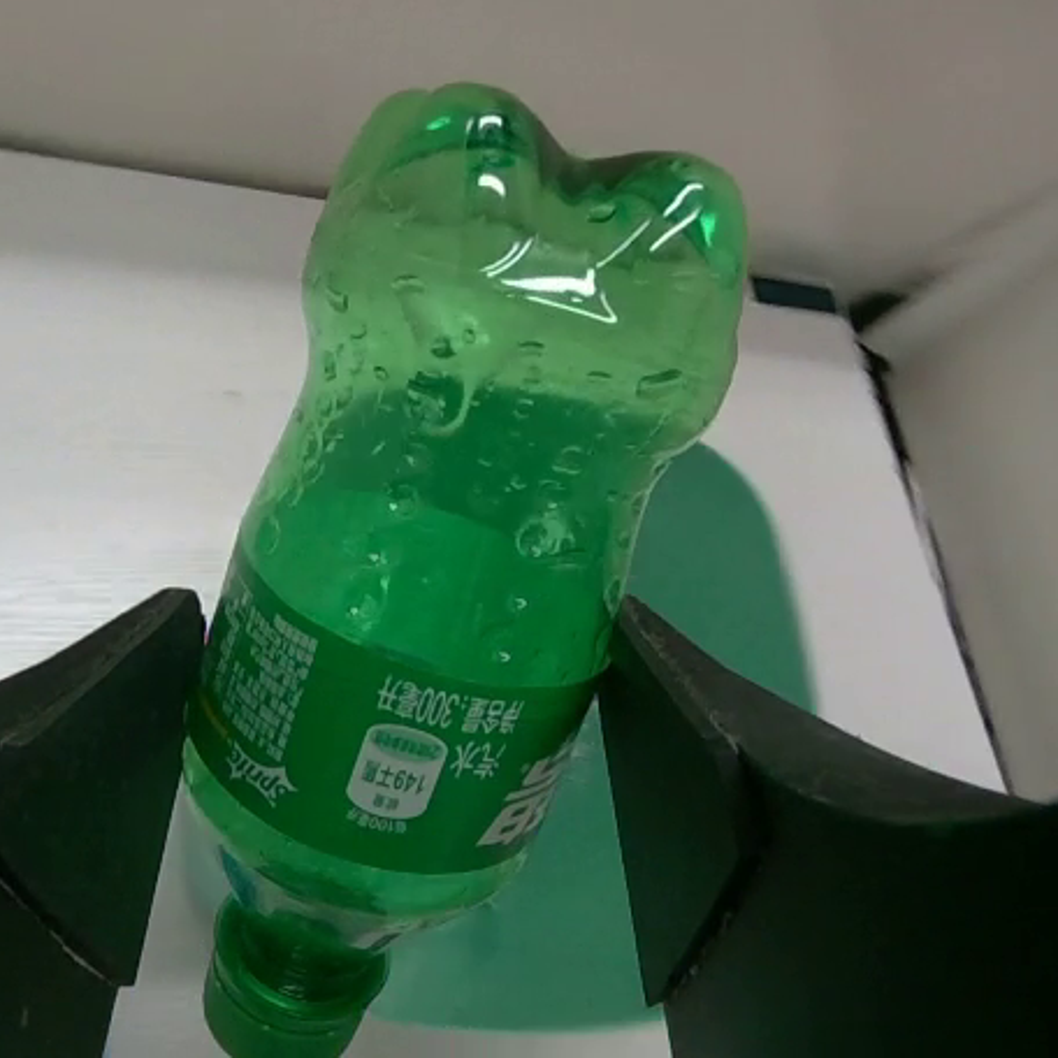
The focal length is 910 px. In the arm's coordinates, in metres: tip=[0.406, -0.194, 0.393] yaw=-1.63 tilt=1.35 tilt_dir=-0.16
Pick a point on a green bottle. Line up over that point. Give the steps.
Green bottle: pixel (469, 502)
Going straight down, the gripper lands at: (395, 612)
Offset right in the picture ≈ -0.006 m, after correcting for the viewing angle (in raw pixels, the point is right of the landing spot)
Offset up in the picture ≈ 0.001 m
Picture right, in the arm's axes = (cos(yaw), sin(yaw)) = (cos(-1.63), sin(-1.63)) = (-0.059, -0.998)
Picture up, in the arm's axes = (-sin(yaw), cos(yaw)) = (0.998, -0.059)
Move = offset right × picture right + offset up × picture up = -0.006 × (-0.059, -0.998) + 0.001 × (0.998, -0.059) = (0.001, 0.006) m
New position = tip + move = (0.406, -0.194) + (0.001, 0.006) = (0.407, -0.188) m
Distance to move = √(0.001² + 0.006²) = 0.006 m
Lined up before moving (within 0.02 m)? 0.006 < 0.02, so yes
